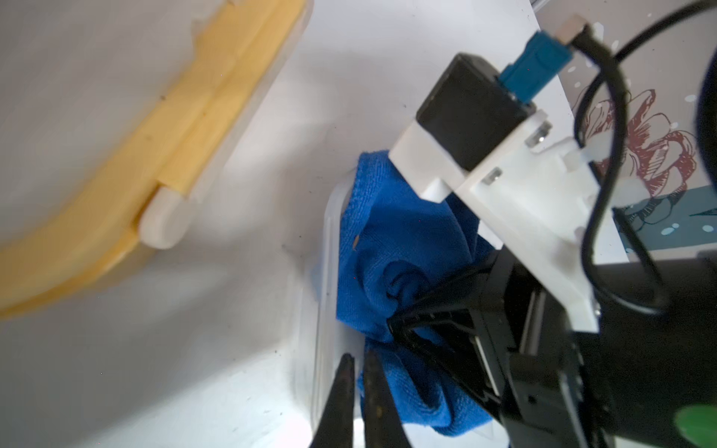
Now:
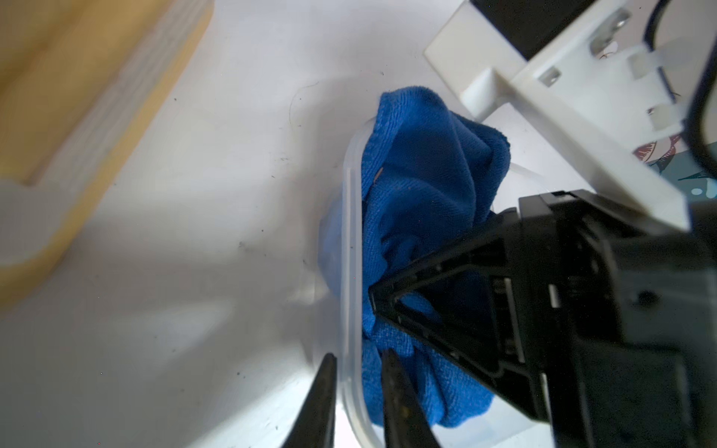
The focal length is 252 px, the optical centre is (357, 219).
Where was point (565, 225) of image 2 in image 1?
moved
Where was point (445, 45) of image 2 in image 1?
moved
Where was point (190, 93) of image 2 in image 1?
[251, 123]
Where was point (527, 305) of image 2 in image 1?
moved
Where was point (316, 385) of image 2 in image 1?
on the gripper
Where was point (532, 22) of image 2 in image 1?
moved
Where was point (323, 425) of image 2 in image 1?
on the gripper
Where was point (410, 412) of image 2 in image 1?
on the gripper
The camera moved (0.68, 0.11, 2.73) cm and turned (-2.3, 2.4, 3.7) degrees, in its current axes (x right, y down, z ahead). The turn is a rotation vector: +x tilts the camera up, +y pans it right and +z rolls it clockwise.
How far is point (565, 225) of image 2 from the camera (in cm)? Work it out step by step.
Same point in image 1: it moved, so can't triangulate
Depth by eye ≈ 8.3 cm
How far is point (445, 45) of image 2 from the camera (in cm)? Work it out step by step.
Same point in image 1: it moved, so can't triangulate
Depth by eye ≈ 8.9 cm
